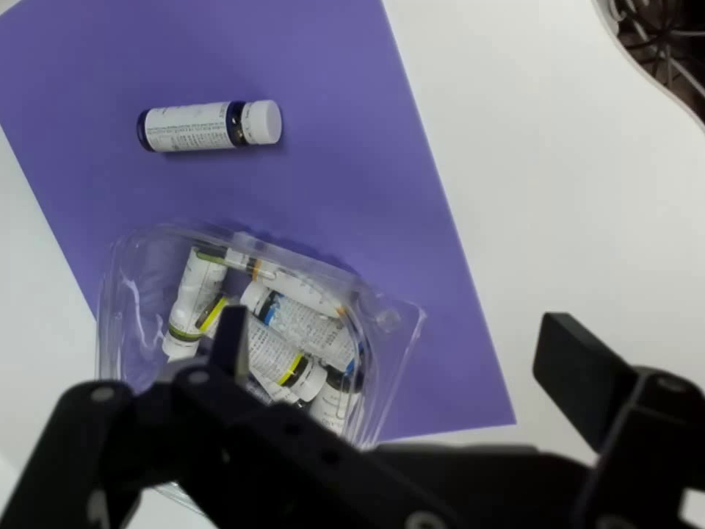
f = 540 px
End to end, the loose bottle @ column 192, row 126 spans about 82 millimetres.
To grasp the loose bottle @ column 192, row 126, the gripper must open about 24 millimetres.
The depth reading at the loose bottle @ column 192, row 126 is 284 millimetres.
